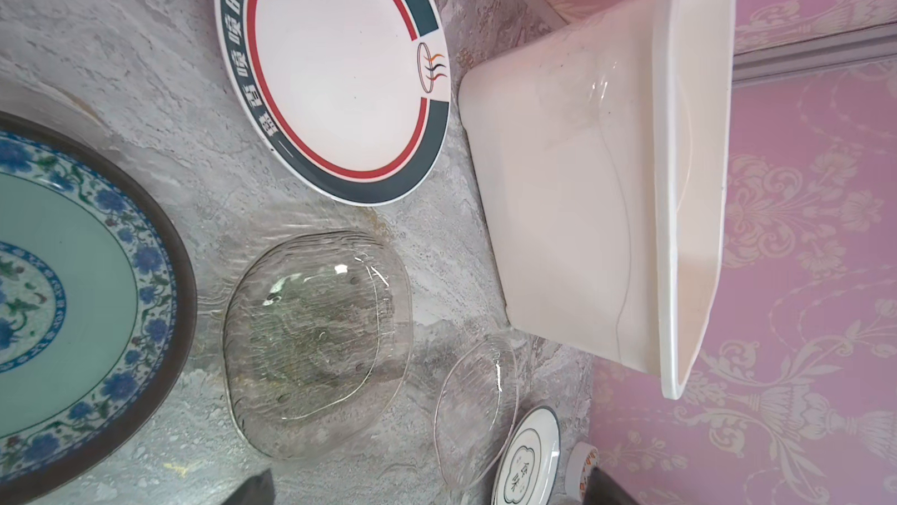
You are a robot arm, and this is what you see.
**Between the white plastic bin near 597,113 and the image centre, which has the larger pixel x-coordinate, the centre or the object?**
the object

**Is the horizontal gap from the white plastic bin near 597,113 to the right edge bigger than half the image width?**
no

